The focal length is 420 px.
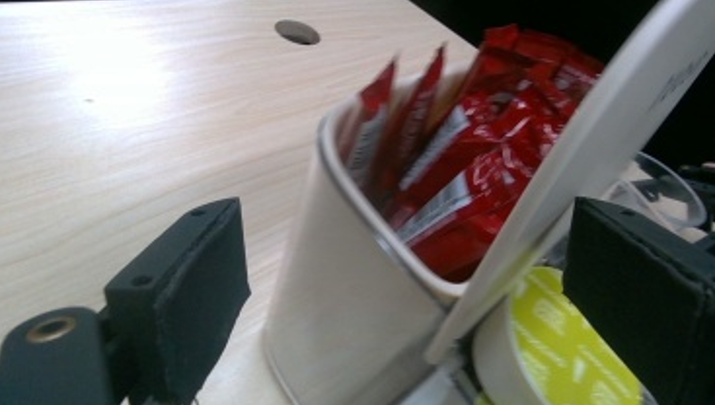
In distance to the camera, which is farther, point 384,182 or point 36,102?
point 36,102

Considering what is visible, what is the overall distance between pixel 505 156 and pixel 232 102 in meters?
0.261

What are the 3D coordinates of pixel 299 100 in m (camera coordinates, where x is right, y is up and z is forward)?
(-0.051, 0.090, 0.370)

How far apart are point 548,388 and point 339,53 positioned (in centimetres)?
39.6

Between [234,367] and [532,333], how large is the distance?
14.4 cm

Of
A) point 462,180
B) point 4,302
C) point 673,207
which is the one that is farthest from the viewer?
point 673,207

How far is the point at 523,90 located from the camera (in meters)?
0.175

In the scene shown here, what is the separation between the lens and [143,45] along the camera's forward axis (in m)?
0.349

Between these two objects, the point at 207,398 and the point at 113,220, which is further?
the point at 113,220

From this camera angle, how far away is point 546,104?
0.547ft

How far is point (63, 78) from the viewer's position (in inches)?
11.71

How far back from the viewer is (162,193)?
0.260 m

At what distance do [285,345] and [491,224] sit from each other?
0.119 metres

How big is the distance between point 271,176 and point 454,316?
0.227m

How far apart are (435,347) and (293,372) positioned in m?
0.109

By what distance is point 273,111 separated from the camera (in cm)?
34.8

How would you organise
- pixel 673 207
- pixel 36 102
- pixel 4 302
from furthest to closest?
pixel 673 207 > pixel 36 102 > pixel 4 302

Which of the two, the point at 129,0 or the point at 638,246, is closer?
the point at 638,246

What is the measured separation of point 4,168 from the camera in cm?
23.8

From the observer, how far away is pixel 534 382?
120 mm

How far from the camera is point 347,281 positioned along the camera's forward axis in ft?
0.434

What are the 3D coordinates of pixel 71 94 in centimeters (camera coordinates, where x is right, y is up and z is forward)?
(-19.7, 7.4, 29.0)

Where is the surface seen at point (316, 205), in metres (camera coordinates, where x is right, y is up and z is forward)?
(-0.013, -0.001, 0.133)
